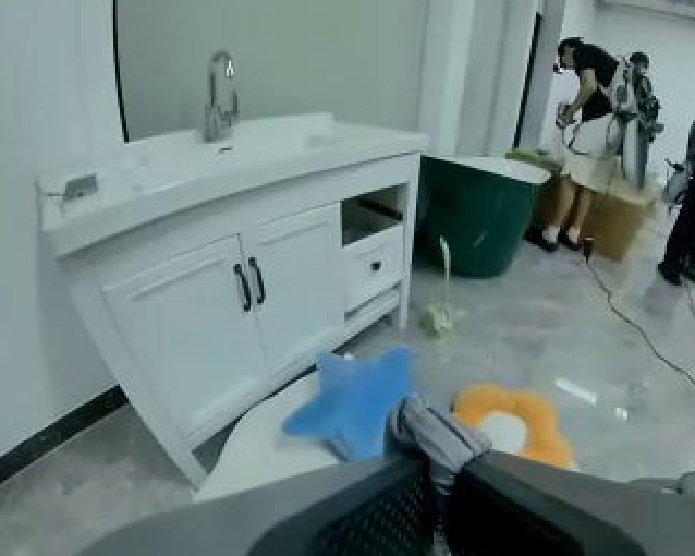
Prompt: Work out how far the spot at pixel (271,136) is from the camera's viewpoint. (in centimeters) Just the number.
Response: 108.3

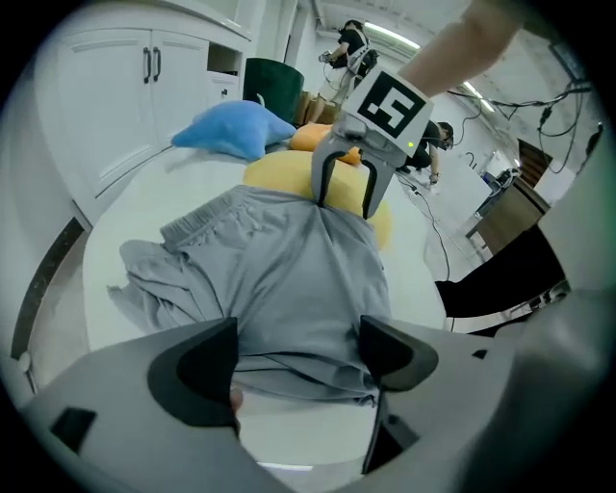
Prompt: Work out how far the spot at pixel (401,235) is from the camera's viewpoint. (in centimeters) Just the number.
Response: 29.0

